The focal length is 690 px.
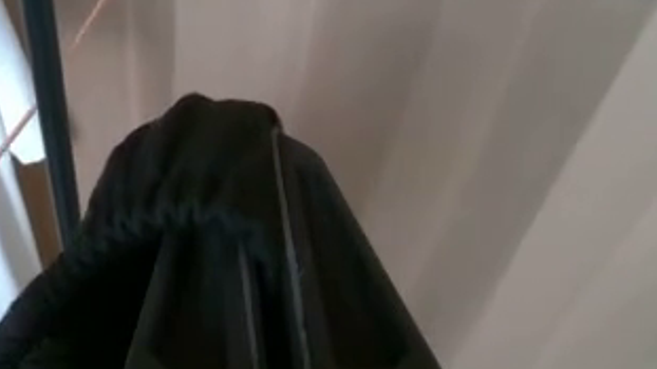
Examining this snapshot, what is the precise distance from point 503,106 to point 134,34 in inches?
14.74

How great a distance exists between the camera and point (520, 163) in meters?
0.673

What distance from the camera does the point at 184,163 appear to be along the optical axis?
0.111m

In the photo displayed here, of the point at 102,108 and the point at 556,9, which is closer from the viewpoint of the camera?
the point at 556,9

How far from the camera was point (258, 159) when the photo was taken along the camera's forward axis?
114 mm

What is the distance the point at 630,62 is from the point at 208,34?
36.6cm

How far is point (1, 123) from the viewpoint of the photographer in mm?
713

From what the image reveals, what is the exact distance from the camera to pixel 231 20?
0.656 meters

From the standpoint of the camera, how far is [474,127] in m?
0.662

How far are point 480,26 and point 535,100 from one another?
8.3 centimetres

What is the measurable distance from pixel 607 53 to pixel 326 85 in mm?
240

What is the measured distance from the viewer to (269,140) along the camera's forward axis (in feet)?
0.392

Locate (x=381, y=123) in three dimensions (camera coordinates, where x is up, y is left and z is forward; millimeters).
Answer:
(60, -48, 690)

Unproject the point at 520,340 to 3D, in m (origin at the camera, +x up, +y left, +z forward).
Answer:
(-0.186, -0.222, 0.868)

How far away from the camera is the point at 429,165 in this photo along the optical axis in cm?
71.2

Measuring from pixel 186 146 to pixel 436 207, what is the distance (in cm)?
65.4

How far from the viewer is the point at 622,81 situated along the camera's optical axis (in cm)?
58.1

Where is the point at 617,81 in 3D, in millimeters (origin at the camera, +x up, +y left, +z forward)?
(80, -220, 582)

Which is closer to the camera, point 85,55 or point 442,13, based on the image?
point 442,13

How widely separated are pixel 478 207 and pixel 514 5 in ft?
0.774
